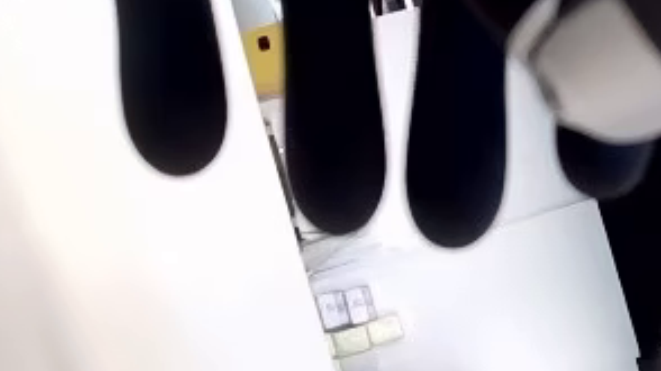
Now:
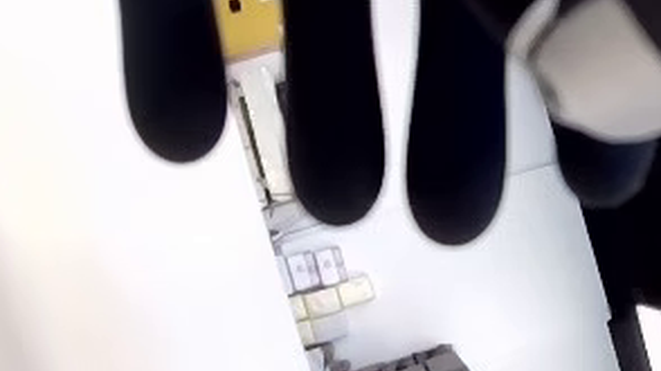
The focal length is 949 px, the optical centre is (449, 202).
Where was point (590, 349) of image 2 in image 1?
out of view
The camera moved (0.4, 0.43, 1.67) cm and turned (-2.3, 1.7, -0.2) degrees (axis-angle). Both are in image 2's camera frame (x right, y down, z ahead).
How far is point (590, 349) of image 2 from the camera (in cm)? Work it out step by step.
In image 1: out of view, so can't triangulate
Depth ≈ 436.7 cm
